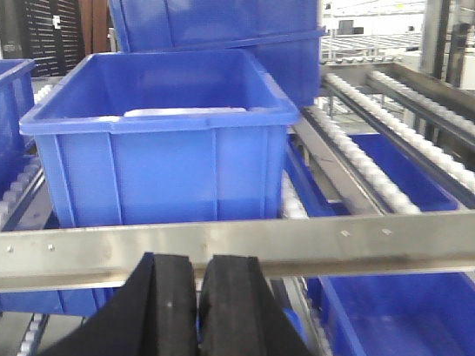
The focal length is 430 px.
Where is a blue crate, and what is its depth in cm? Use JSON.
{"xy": [118, 169], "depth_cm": 56.1}
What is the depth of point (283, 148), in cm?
55.2
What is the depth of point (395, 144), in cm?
91.9
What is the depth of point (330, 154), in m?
0.749
